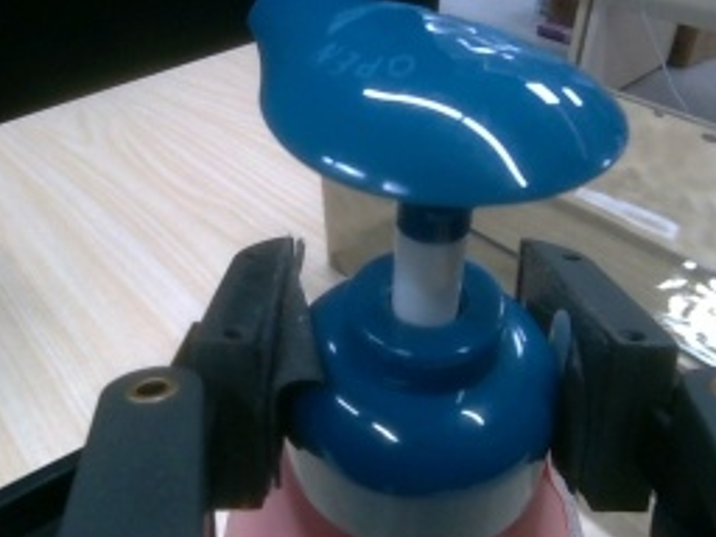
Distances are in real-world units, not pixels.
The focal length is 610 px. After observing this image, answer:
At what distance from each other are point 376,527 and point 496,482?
1.6 cm

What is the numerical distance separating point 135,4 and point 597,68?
1243mm

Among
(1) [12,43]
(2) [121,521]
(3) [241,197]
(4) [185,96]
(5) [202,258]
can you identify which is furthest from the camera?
(1) [12,43]

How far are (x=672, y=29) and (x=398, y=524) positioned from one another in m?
2.213

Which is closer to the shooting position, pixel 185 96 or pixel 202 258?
pixel 202 258

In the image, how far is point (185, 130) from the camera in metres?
0.456

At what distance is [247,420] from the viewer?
0.071 metres

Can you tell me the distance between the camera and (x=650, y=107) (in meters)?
0.317

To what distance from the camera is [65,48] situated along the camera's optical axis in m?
0.947

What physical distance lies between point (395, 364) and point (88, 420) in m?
0.232

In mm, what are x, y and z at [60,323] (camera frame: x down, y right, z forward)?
(28, -152, 307)

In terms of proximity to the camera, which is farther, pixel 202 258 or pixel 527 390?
pixel 202 258

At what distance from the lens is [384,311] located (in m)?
0.077

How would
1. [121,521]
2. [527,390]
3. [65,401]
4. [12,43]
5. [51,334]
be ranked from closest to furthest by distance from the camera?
[121,521] < [527,390] < [65,401] < [51,334] < [12,43]

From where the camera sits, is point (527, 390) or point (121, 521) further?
point (527, 390)

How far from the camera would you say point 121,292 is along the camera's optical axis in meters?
0.323

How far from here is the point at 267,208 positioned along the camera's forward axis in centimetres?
37.8

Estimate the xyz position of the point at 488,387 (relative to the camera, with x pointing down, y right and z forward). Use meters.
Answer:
(0.015, 0.016, 0.077)

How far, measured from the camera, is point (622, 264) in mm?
334

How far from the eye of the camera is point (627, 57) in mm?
1710

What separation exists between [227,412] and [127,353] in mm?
242

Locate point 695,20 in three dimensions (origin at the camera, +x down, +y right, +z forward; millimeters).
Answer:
(-606, 824, 1465)

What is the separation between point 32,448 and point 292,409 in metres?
0.223
